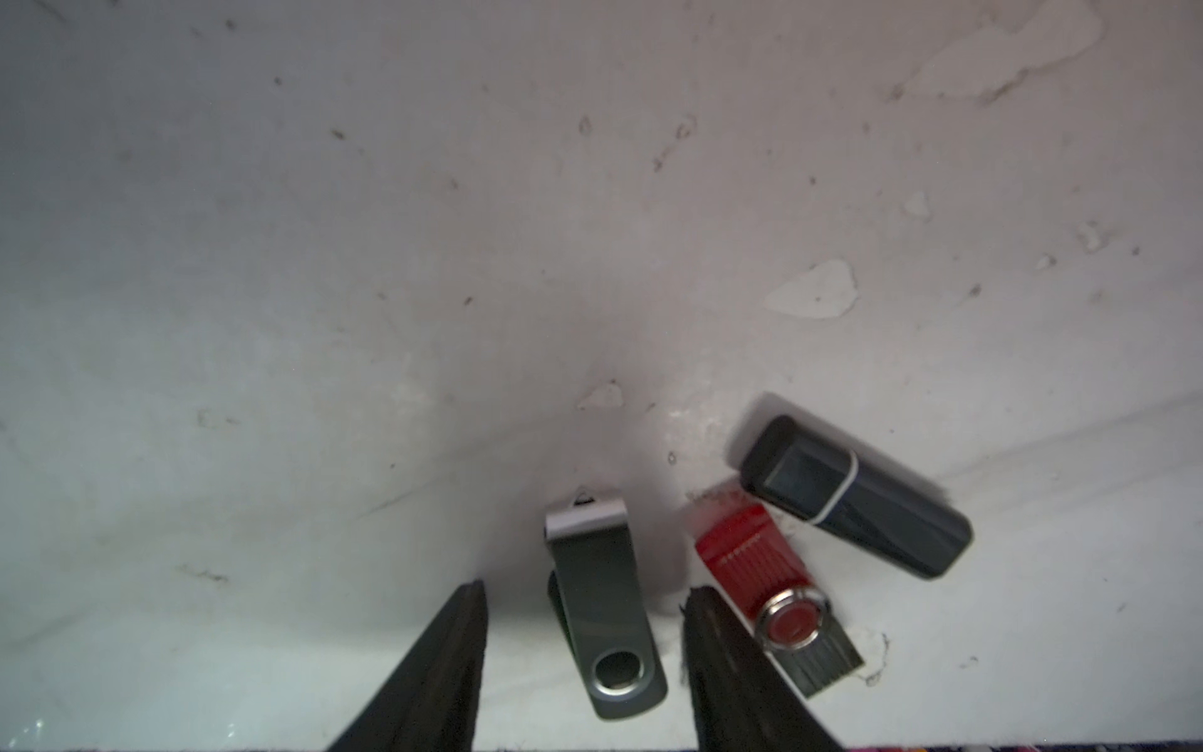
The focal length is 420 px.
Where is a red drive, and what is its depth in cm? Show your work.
Pixel: (745, 552)
Edge pixels: (722, 518), (810, 642)
Apparent span = √((810 − 722)² + (642 − 518)²) = 152 px
True span ≈ 3.5 cm
Depth = focal length × true span / apparent span = 420 × 3.5 / 152 = 9.7 cm
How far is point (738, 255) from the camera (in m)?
0.08
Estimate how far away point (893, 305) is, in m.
0.09
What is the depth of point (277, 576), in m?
0.09
